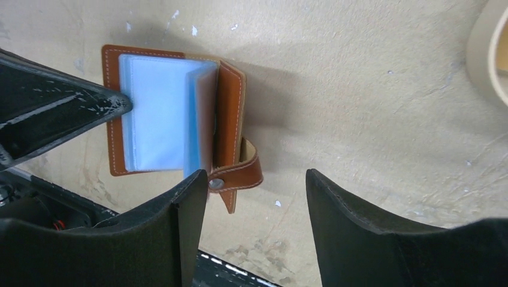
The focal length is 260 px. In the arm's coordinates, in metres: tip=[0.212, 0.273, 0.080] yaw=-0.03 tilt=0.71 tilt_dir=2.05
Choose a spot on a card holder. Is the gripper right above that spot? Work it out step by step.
Card holder: pixel (235, 174)
Where the gripper would land: (290, 143)
Error right in the picture ≈ -0.016 m
Error up in the picture ≈ -0.005 m
Picture right, in the arm's axes = (cos(yaw), sin(yaw)) = (cos(-0.03), sin(-0.03)) = (1.000, -0.030)
Picture up, in the arm's axes = (-sin(yaw), cos(yaw)) = (0.030, 1.000)
Move = error right · picture right + error up · picture up = -0.016 · (1.000, -0.030) + (-0.005) · (0.030, 1.000) = (-0.016, -0.005) m
Goal = tip + move = (0.212, 0.273) + (-0.016, -0.005) = (0.196, 0.268) m
Length of the move = √((-0.016)² + (-0.005)²) = 0.017 m
Lined up (within 0.02 m)? 0.017 < 0.02, so yes
